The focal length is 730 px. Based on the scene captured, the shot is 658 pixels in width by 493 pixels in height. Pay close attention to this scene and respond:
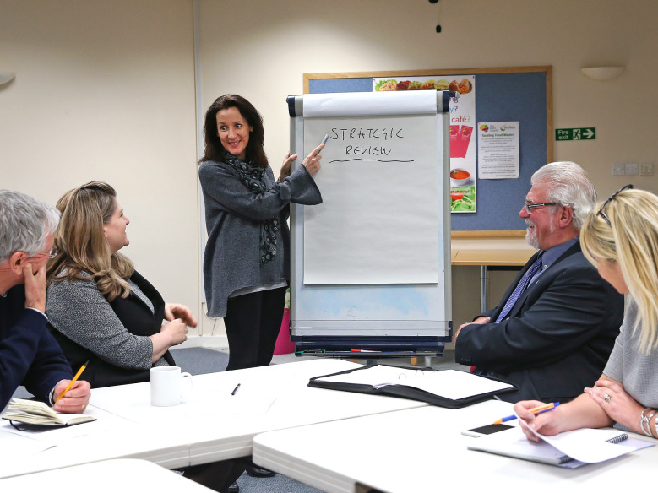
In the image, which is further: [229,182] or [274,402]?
[229,182]

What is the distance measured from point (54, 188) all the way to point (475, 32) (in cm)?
334

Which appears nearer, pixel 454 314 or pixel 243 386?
pixel 243 386

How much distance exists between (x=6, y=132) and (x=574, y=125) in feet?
13.6

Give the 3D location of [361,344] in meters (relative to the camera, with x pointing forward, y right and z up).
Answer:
(2.85, 0.13, -0.39)

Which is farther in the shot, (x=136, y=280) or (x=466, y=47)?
(x=466, y=47)

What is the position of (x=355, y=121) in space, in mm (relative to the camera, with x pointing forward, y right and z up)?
(2904, 104, 498)

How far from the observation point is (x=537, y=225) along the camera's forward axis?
7.77 ft

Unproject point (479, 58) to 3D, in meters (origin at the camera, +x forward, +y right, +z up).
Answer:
(5.39, 1.11, 1.39)

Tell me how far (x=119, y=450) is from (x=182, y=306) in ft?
4.19

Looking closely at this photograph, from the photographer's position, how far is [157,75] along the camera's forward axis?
18.3ft

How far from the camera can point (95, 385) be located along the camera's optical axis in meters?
2.26

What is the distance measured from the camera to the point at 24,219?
1.72m

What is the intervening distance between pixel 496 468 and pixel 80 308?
1434mm

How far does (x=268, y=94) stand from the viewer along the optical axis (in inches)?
220

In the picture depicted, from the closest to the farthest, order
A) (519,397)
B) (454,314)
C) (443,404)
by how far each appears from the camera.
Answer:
1. (443,404)
2. (519,397)
3. (454,314)

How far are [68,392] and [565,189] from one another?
1.58m

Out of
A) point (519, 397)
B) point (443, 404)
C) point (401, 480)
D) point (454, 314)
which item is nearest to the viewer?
point (401, 480)

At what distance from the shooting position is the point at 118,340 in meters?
2.23

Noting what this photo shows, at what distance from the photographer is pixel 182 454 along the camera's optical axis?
141 centimetres

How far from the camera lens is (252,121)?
3038 mm

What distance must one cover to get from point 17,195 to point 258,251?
4.20 feet

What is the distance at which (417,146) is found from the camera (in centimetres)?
286
